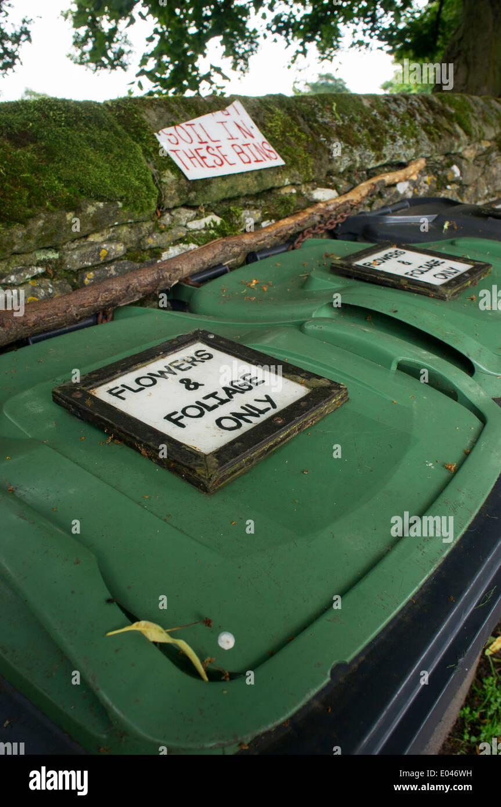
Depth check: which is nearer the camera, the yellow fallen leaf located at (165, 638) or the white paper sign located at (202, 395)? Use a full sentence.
When the yellow fallen leaf located at (165, 638) and the white paper sign located at (202, 395) are compared by distance to the camera, the closer is the yellow fallen leaf.
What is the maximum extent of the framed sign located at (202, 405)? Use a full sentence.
The object referred to as the framed sign located at (202, 405) is roughly 0.333 metres long.
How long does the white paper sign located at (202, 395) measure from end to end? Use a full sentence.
The true length of the white paper sign located at (202, 395), not its pixel size, is 0.252 metres.
